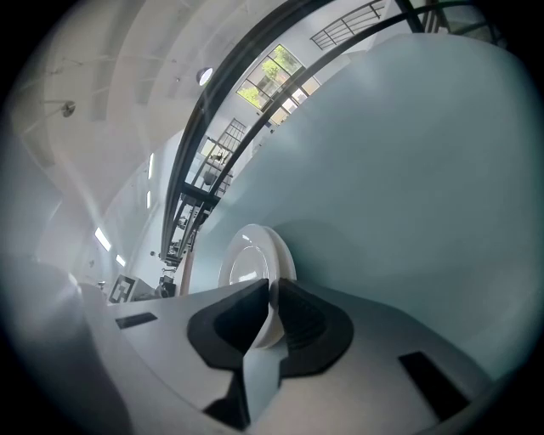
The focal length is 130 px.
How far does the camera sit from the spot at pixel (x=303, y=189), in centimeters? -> 19 centimeters
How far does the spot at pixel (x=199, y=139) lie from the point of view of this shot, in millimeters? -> 432 millimeters
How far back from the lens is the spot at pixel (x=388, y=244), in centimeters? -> 9 centimeters
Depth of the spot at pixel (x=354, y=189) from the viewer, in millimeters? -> 125 millimeters
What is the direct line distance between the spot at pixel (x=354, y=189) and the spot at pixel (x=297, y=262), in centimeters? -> 11 centimeters
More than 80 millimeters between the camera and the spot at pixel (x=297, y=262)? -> yes
